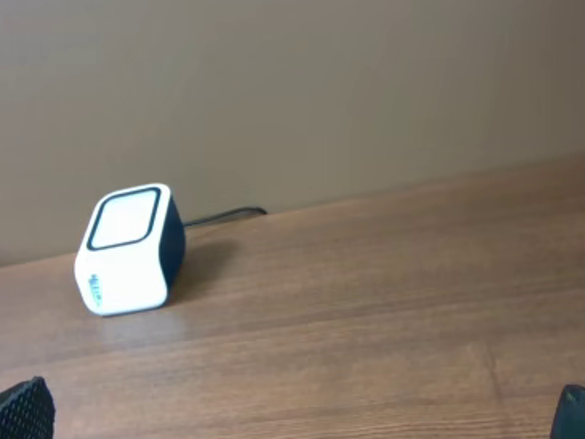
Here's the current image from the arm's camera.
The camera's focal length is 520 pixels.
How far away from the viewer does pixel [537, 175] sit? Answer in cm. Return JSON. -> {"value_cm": 56.5}
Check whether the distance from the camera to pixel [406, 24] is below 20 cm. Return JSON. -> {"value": false}
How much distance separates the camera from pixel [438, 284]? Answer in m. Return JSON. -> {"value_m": 0.436}
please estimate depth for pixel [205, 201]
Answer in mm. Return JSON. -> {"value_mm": 658}
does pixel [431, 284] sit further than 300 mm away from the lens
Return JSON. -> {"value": true}
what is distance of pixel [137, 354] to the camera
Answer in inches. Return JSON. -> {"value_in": 17.8}
